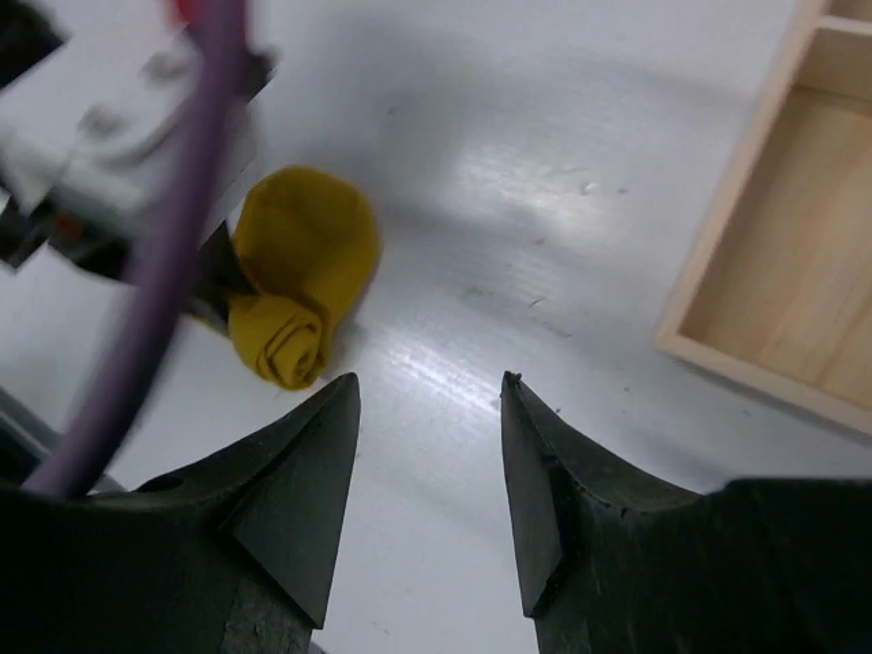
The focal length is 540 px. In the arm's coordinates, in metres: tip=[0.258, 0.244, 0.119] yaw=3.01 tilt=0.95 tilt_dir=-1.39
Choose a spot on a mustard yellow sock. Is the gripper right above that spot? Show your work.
Mustard yellow sock: pixel (304, 237)
Where the gripper would land: (529, 366)
Gap right in the image ~ -0.114 m
Gap up in the image ~ 0.065 m
Image right, in the arm's axes = (cos(yaw), sin(yaw)) = (cos(3.01), sin(3.01)) = (-0.991, 0.131)
Image up, in the arm's axes = (-sin(yaw), cos(yaw)) = (-0.131, -0.991)
Move = gap right * image right + gap up * image up = -0.114 * (-0.991, 0.131) + 0.065 * (-0.131, -0.991) = (0.104, -0.079) m
Target = tip + move = (0.258, 0.244) + (0.104, -0.079) = (0.362, 0.165) m
Length of the move = sqrt(0.104**2 + (-0.079)**2) = 0.131 m
Lined up (within 0.02 m)? 0.131 >= 0.02, so no
